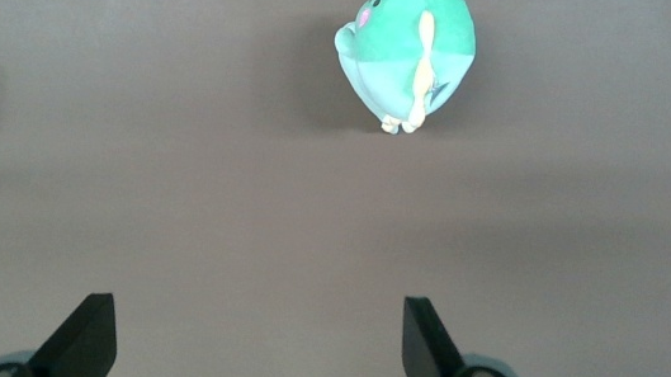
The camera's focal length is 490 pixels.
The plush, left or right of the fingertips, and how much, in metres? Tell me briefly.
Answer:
About 0.105 m to the right.
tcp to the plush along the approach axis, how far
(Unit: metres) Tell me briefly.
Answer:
I'd say 0.252 m.
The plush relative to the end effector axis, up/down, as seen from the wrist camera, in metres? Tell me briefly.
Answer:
It's 0.096 m up.
